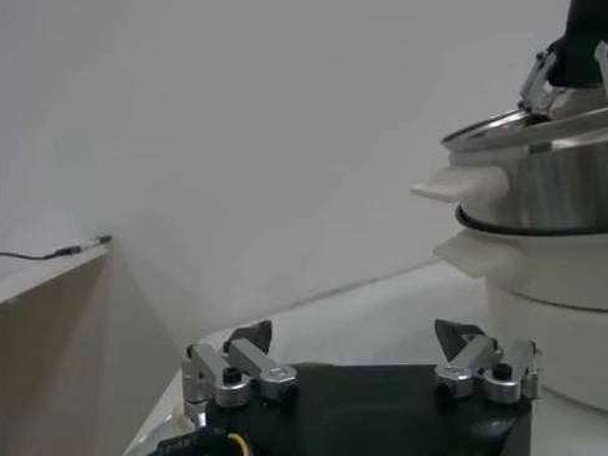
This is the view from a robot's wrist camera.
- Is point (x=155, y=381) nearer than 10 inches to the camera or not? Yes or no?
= no
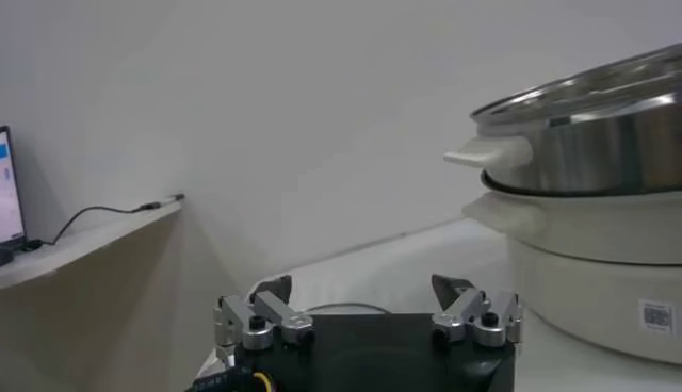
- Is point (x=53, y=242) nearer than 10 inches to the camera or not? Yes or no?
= no
